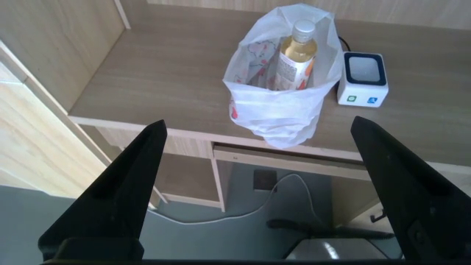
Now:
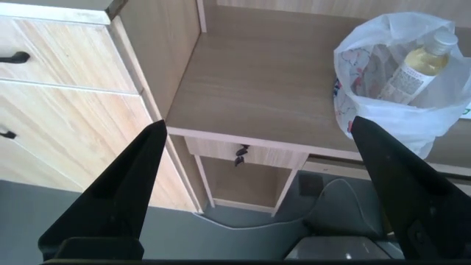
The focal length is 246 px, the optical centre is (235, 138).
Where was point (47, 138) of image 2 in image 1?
out of view
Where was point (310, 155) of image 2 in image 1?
[214, 143]
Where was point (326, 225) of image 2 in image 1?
[275, 219]
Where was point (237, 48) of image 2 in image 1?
[156, 44]
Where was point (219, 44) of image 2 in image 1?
[140, 40]
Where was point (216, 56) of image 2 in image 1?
[134, 51]
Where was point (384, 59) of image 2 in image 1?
hidden
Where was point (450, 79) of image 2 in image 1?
[325, 66]
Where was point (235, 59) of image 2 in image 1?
[151, 53]
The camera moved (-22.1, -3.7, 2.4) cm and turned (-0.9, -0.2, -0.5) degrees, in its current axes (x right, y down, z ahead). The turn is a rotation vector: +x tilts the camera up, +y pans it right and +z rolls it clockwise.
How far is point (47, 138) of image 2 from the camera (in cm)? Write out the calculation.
In image 1: out of view, so can't triangulate
Depth by eye: about 63.1 cm
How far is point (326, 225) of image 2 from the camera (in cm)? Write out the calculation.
In image 1: (275, 219)
Lens distortion: small
Corrected for the turn = (275, 219) rotated by (0.9, 0.2, 0.5) degrees = (275, 215)
Disparity in x = 275 - 326 = -51 px
Pixels from centre = 275 - 235 = 40 px
Depth = (focal length * move right - pixels from centre * move ahead) / disparity = (246 * (-22.1) - 40 * 2.4) / (-51) = (-5436.6 - 96) / (-51) = -5532.6 / (-51) = 108.5 cm
